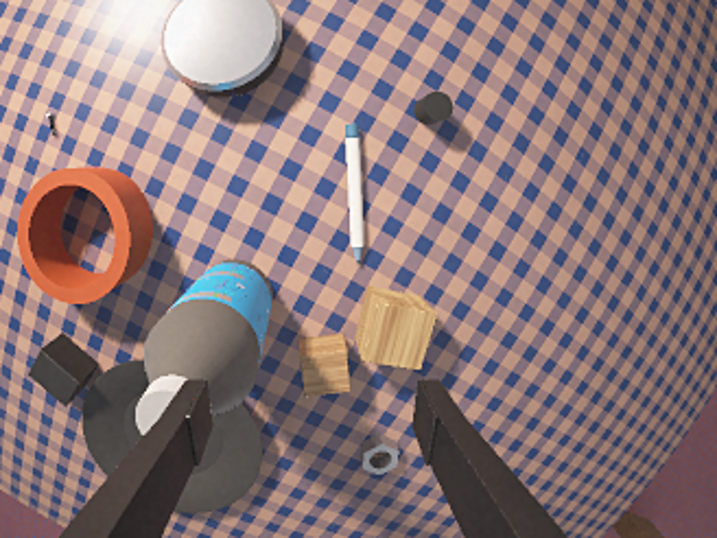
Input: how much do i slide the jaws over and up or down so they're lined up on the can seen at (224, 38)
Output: left by 0.059 metres, up by 0.179 metres
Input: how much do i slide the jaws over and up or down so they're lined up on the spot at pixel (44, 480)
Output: left by 0.311 metres, down by 0.227 metres
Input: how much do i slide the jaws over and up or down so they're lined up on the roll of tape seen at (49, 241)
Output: left by 0.211 metres, up by 0.043 metres
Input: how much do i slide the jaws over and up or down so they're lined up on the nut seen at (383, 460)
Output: right by 0.066 metres, down by 0.172 metres
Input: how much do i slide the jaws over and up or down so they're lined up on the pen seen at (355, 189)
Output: right by 0.031 metres, up by 0.071 metres
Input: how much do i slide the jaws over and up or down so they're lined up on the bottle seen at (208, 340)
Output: left by 0.048 metres, up by 0.009 metres
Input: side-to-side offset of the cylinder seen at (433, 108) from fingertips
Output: right by 0.085 metres
